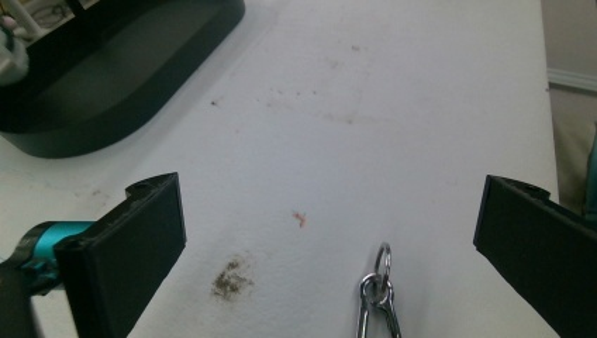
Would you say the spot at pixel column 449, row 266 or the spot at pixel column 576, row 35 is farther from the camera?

the spot at pixel column 576, row 35

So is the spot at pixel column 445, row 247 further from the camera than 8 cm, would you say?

yes

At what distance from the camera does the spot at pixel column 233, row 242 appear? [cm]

roughly 18.7 cm

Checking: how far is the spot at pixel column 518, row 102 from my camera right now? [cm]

roughly 23.7 cm

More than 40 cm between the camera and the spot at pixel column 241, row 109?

no

